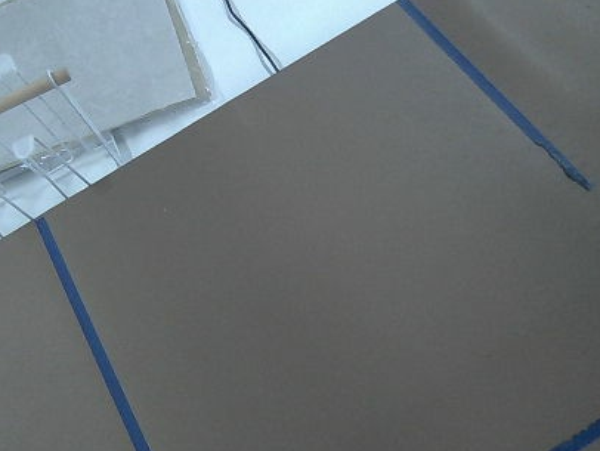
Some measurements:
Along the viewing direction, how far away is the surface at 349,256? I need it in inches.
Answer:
22.2 in.
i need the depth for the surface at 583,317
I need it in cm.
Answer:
51.6 cm.
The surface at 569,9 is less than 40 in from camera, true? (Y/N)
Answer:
Y.
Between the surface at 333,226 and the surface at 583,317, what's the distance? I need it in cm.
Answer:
20.1 cm.
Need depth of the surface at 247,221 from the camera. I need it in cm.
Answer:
59.3 cm.
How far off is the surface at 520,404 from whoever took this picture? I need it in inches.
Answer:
19.6 in.
